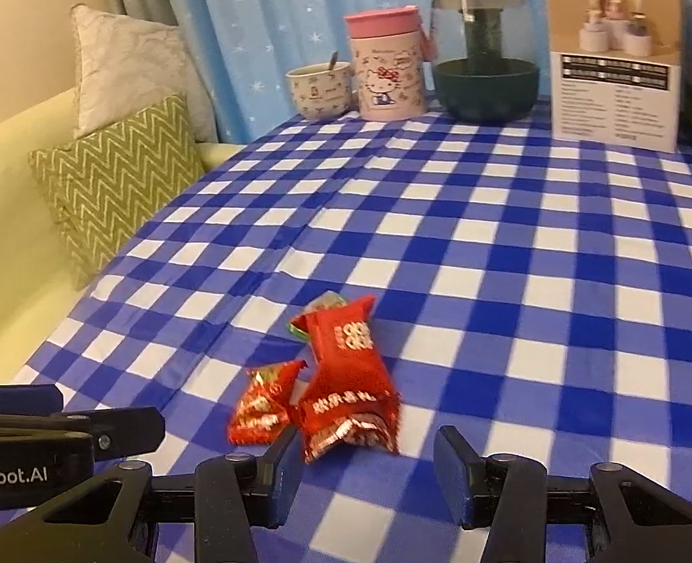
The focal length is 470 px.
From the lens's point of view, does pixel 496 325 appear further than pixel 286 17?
No

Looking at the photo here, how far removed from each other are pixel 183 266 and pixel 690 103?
1.734 feet

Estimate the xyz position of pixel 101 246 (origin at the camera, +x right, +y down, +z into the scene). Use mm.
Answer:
(-574, -90, 1027)

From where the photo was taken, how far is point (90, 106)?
3.294ft

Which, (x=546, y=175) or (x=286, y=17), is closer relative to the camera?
(x=546, y=175)

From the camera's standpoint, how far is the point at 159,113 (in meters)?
1.05

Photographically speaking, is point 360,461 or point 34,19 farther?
point 34,19

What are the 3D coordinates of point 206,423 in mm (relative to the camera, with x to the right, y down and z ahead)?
(-72, 72, 232)

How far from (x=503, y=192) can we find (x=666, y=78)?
0.707 feet

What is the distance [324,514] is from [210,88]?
4.162ft

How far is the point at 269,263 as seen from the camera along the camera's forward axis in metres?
0.34

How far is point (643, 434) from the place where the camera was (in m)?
0.17

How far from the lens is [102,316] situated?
0.33m

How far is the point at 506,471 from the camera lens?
0.09 metres

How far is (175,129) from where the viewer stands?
108.2 centimetres

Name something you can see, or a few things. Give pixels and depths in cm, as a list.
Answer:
- checked desk (563, 295): 25.6 cm
- snack packets (332, 385): 21.8 cm

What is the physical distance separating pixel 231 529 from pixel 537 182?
1.211 feet

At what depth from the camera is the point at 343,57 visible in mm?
931
